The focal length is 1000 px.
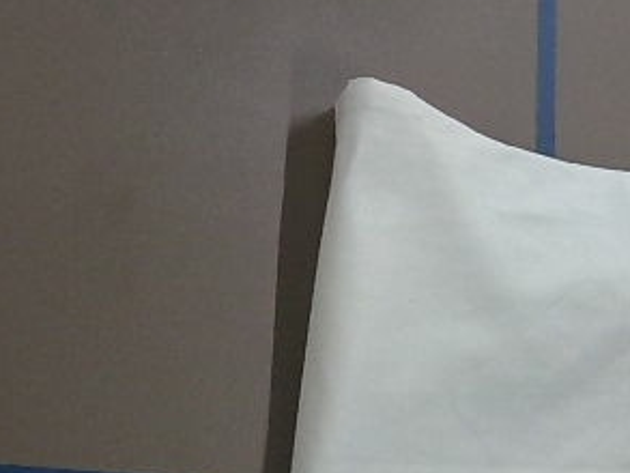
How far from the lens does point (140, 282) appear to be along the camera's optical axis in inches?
12.49

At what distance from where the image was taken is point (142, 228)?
320 mm

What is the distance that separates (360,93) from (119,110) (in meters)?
0.089

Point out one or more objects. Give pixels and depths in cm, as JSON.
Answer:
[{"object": "shirt", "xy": [523, 433], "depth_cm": 37.6}]

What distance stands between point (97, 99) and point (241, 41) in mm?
59

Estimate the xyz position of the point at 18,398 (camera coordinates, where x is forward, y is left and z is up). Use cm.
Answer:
(29.4, 8.7, -4.7)

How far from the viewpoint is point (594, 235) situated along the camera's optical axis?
410 mm

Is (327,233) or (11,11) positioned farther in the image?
(327,233)

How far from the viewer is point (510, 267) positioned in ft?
1.267

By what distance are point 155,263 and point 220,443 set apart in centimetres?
6.1

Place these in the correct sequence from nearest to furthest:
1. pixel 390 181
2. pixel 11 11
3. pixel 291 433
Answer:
pixel 11 11 → pixel 291 433 → pixel 390 181

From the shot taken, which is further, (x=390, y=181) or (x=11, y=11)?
(x=390, y=181)

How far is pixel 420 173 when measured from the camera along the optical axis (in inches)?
14.62

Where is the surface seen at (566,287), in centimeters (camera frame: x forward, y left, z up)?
(39.8, -9.9, -2.0)

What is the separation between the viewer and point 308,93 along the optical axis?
35.9cm

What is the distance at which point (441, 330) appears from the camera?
36.5 cm

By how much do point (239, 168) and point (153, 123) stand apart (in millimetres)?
33

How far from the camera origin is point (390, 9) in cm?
38.3
